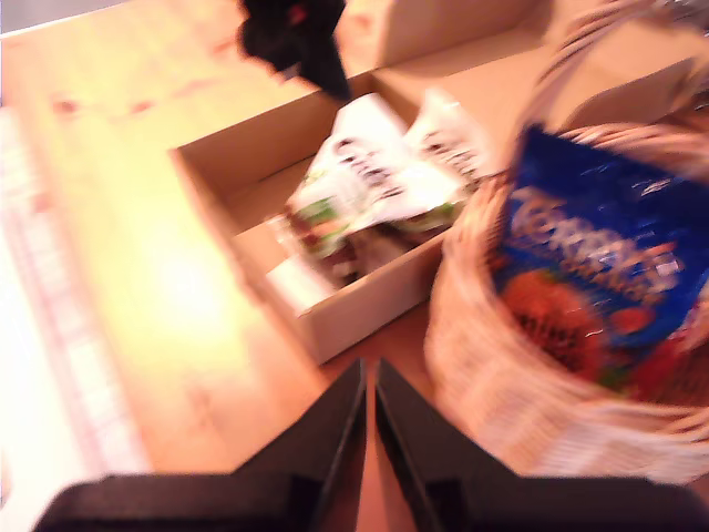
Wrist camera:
Prompt: Tell me how far into the scene pixel [459, 39] sits, measured from the camera.
Response: 49.6 centimetres.

Prompt: Say the depth of pixel [475, 87].
Response: 44.9 centimetres.

Prompt: which of pixel [301, 121] and pixel [166, 384] does the camera see from farther away
Response: Pixel [301, 121].

Prompt: is pixel [668, 417] behind pixel [252, 343] depth-wise
Return a boolean.
Response: False

Prompt: Range to pixel [172, 444]?
Response: 31.7 centimetres.

Prompt: how far between pixel [459, 39] and pixel [475, 87]
Response: 7.9 centimetres.

Prompt: Distance between pixel [166, 384] and pixel [301, 121] please
Response: 24.5 centimetres.

